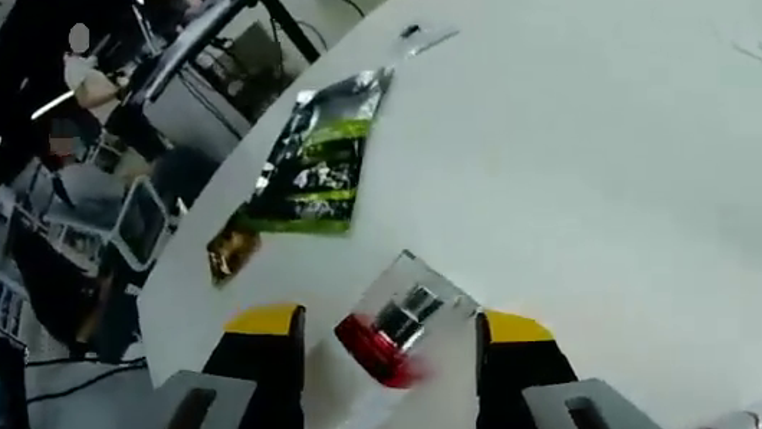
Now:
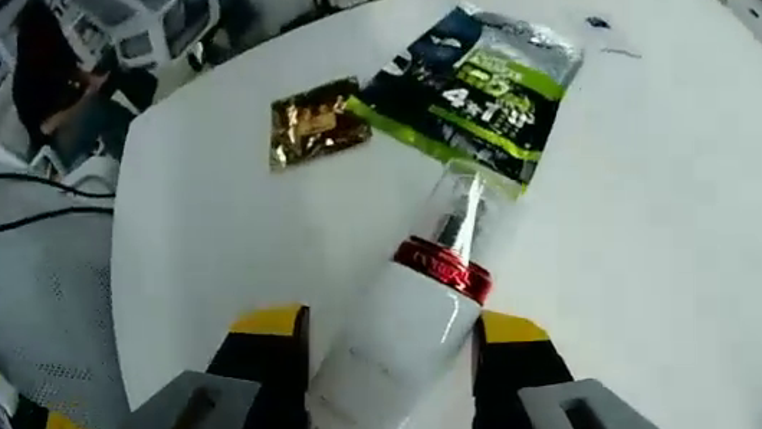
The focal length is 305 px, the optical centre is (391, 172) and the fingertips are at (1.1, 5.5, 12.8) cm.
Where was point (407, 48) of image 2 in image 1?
[267, 160]
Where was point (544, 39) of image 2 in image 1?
[362, 83]
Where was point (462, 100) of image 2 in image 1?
[305, 178]
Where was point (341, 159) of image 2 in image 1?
[252, 262]
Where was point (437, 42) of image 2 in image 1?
[287, 142]
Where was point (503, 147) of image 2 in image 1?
[334, 198]
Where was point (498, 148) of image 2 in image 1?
[332, 201]
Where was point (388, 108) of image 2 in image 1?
[264, 213]
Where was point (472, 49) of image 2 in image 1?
[307, 133]
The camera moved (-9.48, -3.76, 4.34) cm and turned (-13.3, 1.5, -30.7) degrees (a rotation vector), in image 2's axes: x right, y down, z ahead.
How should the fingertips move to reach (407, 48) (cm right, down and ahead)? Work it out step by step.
Same point in image 1: (267, 160)
Lens distortion: too large to triangulate
Depth ≈ 20.6 cm
Right of the camera ≈ 1.2 cm
Down from the camera ≈ -8.9 cm
Offset = (right, down, depth) - fingertips = (1.2, -8.9, 20.6) - (1.1, 5.5, 12.8) = (0.1, -14.4, 7.8) cm
Between the fingers? no
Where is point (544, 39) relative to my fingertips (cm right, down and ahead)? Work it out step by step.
Same point in image 1: (362, 83)
Lens distortion: too large to triangulate
Depth ≈ 20.3 cm
Right of the camera ≈ 12.1 cm
Down from the camera ≈ -10.5 cm
Offset = (right, down, depth) - fingertips = (12.1, -10.5, 20.3) - (1.1, 5.5, 12.8) = (11.0, -16.0, 7.5) cm
Between the fingers? no
